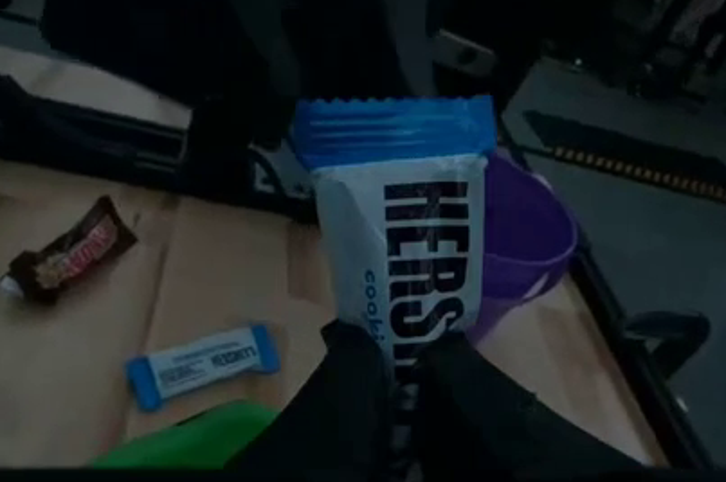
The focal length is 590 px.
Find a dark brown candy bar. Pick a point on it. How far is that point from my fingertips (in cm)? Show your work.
Where the fingertips would meet: pixel (399, 349), depth: about 10.9 cm
Dark brown candy bar: pixel (44, 272), depth: about 36.6 cm
Ahead = object depth - fingertip depth = 36.6 - 10.9 = 25.7 cm
Right of the fingertips: about -19.9 cm
Down from the fingertips: about -0.5 cm
Distance = sqrt(ahead^2 + right^2 + down^2) = sqrt(25.7^2 + (-19.9)^2 + (-0.5)^2) = 32.5 cm
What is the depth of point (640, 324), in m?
0.512
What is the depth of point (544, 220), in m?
0.455
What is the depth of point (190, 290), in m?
0.421
